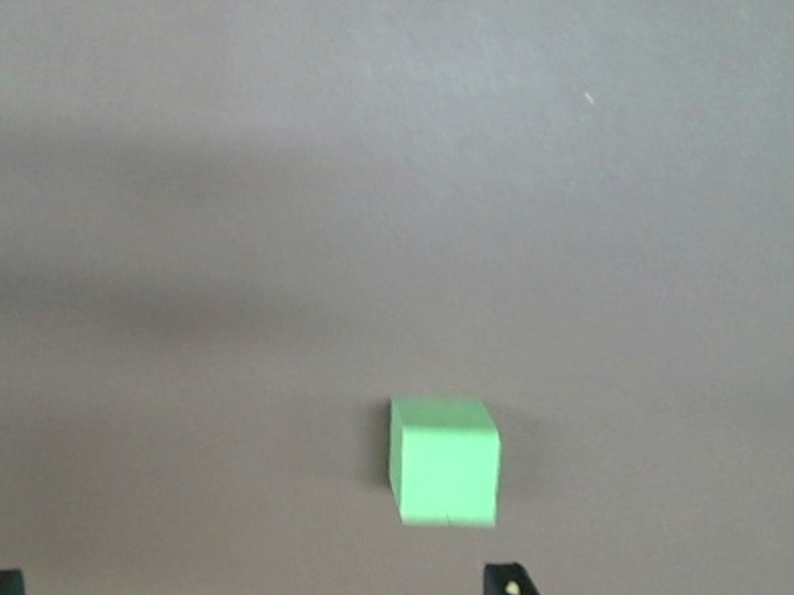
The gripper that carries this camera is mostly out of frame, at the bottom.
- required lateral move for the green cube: right
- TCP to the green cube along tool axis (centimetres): 30
